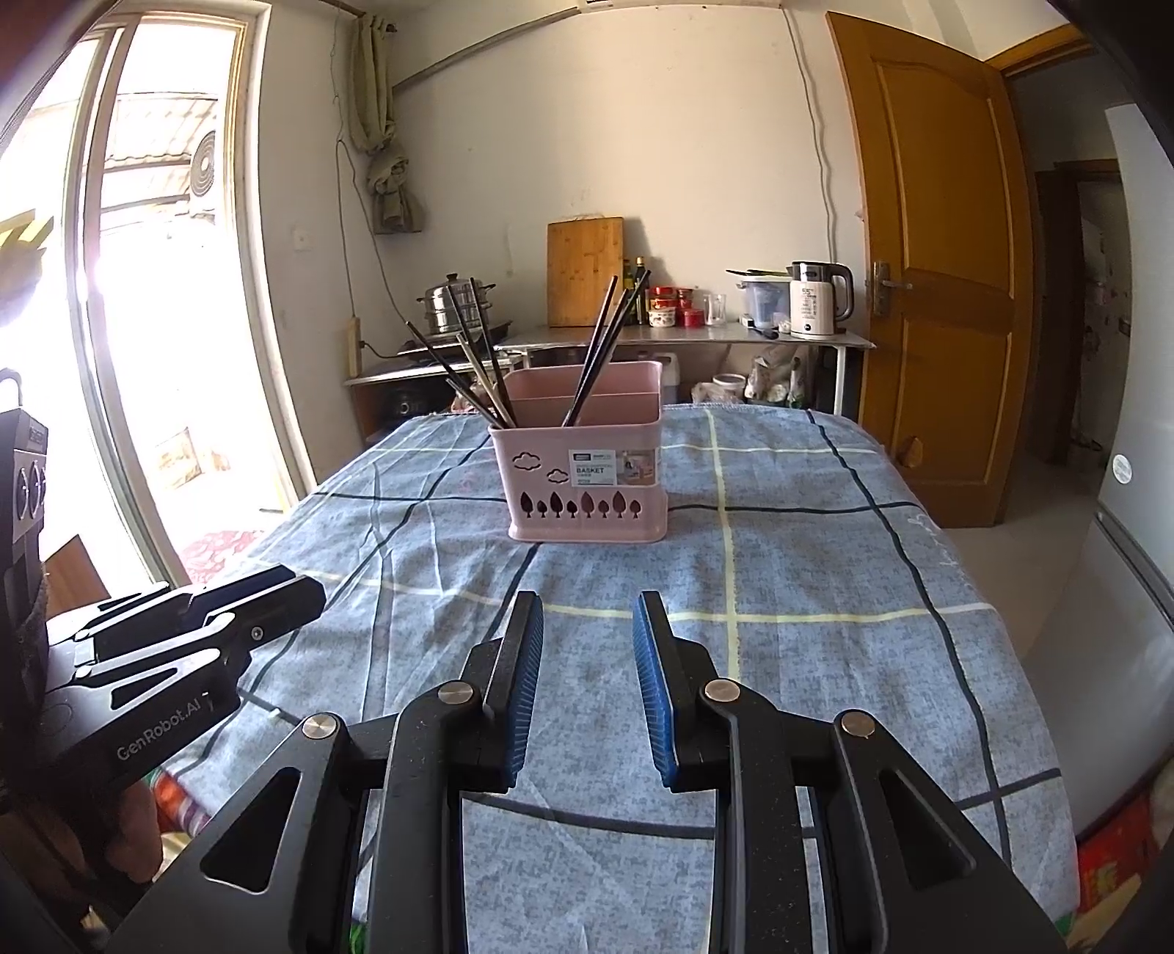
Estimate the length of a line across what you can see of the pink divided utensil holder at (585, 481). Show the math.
Real size ≈ 13.8 cm
Opposite edges: (497, 458), (658, 451)
Size in pixels = √((658 - 497)² + (458 - 451)²) = 161 px
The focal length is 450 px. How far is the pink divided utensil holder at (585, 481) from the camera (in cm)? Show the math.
Distance = focal length × real size / size in pixels = 450 × 13.8 / 161 = 38.6 cm
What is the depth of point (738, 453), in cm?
54.1
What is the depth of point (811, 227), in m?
1.35
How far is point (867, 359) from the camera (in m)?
1.23
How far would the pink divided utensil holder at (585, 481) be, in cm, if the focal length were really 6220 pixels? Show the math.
Distance = focal length × real size / size in pixels = 6220 × 13.8 / 161 = 533.1 cm
